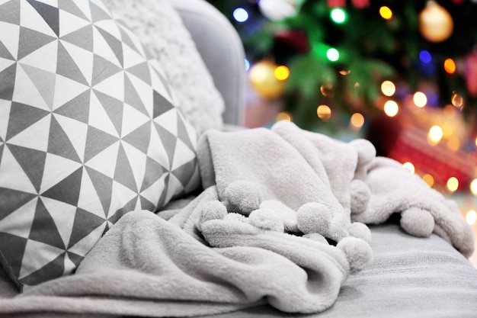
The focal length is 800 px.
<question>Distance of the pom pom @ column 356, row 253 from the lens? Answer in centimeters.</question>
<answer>From the viewpoint of this photo, the pom pom @ column 356, row 253 is 107.3 centimetres away.</answer>
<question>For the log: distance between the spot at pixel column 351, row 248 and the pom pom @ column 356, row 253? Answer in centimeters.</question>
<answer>The Euclidean distance from the spot at pixel column 351, row 248 to the pom pom @ column 356, row 253 measures 0.9 centimetres.</answer>
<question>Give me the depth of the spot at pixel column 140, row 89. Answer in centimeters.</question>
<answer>The estimated depth of the spot at pixel column 140, row 89 from the camera is 122.4 centimetres.</answer>
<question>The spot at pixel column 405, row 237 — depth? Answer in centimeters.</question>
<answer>The spot at pixel column 405, row 237 sits 123.5 centimetres from the camera.</answer>
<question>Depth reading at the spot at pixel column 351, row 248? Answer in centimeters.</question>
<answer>The spot at pixel column 351, row 248 is at a depth of 107.4 centimetres.</answer>
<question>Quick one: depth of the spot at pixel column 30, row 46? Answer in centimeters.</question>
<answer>The camera is separated from the spot at pixel column 30, row 46 by 111.1 centimetres.</answer>
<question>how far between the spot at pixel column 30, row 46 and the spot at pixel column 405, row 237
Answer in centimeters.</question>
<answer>The spot at pixel column 30, row 46 and the spot at pixel column 405, row 237 sit about 62.3 centimetres from each other.</answer>
